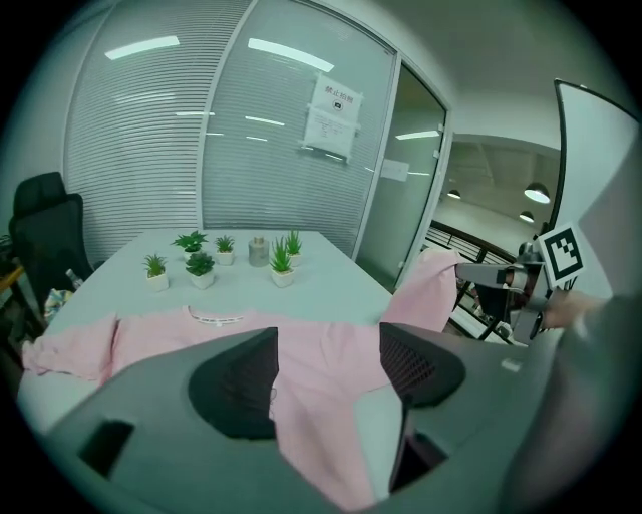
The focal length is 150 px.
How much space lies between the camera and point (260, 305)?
0.33 metres

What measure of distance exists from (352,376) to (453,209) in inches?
242.01

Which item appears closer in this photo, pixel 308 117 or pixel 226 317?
pixel 226 317

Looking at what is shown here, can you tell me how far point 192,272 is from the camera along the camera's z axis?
29.3 centimetres

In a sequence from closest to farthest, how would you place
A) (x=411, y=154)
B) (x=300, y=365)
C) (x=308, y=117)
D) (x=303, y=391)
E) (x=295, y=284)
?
1. (x=303, y=391)
2. (x=300, y=365)
3. (x=295, y=284)
4. (x=308, y=117)
5. (x=411, y=154)

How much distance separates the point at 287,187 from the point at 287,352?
843 mm

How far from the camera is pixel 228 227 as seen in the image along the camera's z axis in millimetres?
779

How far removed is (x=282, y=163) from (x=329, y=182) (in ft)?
1.05

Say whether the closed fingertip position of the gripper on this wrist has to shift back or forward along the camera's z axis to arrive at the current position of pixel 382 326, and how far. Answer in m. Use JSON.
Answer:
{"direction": "back", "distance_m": 0.021}

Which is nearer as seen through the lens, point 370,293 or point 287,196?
point 370,293

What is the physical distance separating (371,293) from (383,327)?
1.274 feet

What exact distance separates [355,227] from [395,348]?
1.17 metres

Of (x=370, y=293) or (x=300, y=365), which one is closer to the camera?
(x=300, y=365)

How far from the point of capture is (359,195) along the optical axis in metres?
1.07

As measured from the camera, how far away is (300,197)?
0.89m

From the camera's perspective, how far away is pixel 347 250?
4.134 ft

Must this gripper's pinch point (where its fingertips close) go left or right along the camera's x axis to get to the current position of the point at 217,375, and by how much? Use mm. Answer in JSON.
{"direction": "left", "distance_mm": 47}

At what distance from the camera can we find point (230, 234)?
669 millimetres

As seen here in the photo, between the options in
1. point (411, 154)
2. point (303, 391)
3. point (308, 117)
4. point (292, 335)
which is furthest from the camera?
point (411, 154)

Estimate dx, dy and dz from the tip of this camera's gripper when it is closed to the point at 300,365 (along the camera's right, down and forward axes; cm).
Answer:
(-4.9, 12.4, 9.7)

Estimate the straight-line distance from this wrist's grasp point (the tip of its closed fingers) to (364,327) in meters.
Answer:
0.26

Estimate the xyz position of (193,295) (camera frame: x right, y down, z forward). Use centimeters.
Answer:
(-32.4, 10.1, 29.2)

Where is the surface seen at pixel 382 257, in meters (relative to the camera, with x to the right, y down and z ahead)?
(0.673, 0.041, 1.742)

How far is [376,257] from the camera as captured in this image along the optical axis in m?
1.72

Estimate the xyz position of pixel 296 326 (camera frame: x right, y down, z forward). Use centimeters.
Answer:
(-6.0, 14.7, 28.5)

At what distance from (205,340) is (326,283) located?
34.1 centimetres

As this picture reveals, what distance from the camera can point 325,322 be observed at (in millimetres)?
303
